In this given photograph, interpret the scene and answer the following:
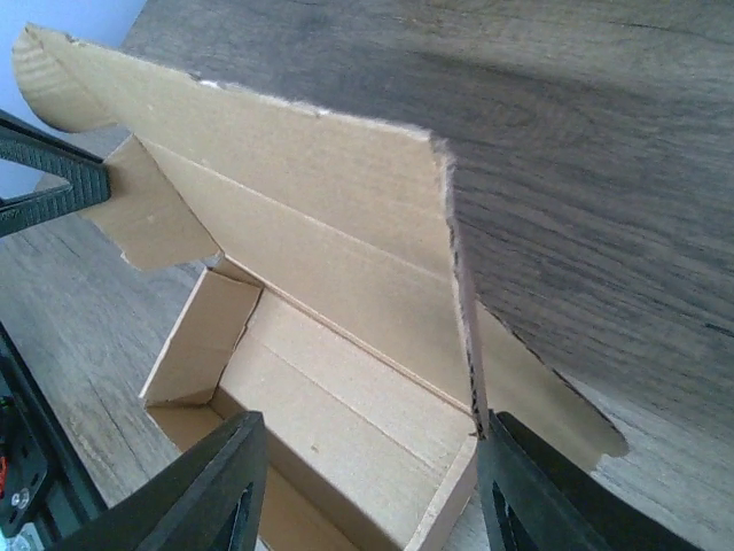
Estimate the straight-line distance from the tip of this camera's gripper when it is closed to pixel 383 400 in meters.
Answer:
0.16

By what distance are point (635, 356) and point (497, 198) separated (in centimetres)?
10.9

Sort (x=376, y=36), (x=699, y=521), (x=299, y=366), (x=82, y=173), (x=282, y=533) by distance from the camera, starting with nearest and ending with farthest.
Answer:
(x=699, y=521), (x=82, y=173), (x=282, y=533), (x=299, y=366), (x=376, y=36)

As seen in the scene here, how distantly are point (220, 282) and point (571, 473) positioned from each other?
24.4cm

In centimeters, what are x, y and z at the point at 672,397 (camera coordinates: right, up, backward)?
(13.1, -5.2, -18.9)

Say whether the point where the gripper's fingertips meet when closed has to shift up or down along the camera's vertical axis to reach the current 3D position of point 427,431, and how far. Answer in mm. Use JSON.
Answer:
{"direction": "down", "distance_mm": 46}

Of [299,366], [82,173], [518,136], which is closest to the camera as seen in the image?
[82,173]

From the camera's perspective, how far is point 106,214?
0.21m

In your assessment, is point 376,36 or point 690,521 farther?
point 376,36

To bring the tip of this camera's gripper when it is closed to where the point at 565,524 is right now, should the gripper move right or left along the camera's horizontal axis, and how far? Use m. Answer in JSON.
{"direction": "right", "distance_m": 0.026}

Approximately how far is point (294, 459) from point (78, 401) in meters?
0.25

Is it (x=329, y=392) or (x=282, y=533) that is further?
(x=329, y=392)

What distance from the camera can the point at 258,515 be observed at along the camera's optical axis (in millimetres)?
96

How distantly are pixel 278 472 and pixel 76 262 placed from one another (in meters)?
0.35

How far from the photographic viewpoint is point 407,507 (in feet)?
0.74

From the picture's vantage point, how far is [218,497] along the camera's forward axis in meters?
0.07

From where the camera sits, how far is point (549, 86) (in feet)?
0.85

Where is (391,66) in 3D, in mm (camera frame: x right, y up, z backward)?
(20, 154, -329)

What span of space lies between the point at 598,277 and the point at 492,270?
5.2cm

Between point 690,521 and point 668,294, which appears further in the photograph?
point 668,294

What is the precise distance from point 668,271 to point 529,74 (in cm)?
14.3

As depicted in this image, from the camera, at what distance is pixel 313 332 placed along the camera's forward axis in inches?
11.18

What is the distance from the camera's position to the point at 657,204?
0.21 meters

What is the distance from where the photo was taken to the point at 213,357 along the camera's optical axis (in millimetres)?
297

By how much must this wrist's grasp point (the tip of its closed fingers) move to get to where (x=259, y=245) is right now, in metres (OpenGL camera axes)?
(-0.046, 0.047, -0.094)

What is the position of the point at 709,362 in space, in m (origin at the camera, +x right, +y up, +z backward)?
(0.145, -0.036, -0.186)

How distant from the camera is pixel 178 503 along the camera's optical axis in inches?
2.39
